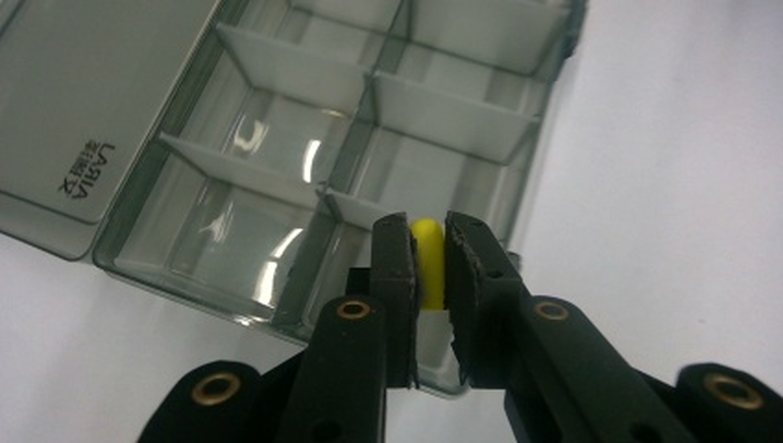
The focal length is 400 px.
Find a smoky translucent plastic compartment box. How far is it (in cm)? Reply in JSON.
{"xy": [322, 119], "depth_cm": 18.8}
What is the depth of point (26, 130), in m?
0.181
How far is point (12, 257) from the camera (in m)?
0.172
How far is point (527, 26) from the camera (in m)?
0.166
